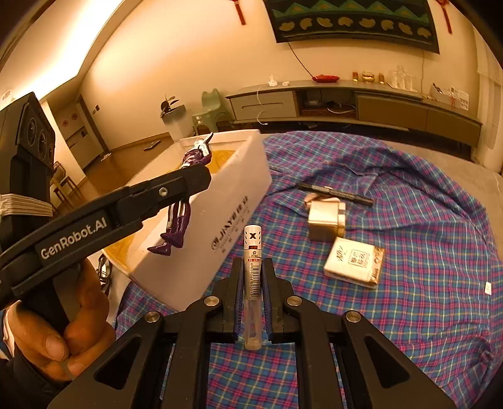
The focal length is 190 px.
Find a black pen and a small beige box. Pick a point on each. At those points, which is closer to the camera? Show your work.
Black pen: at (333, 192), depth: about 29.5 cm
Small beige box: at (325, 218), depth: about 24.7 cm
Comparison: 24.7 < 29.5
Closer: small beige box
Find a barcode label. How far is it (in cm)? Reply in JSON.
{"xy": [253, 277], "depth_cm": 11.1}
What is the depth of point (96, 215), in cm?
5.6
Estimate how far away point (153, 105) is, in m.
2.348
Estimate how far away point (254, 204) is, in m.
0.345
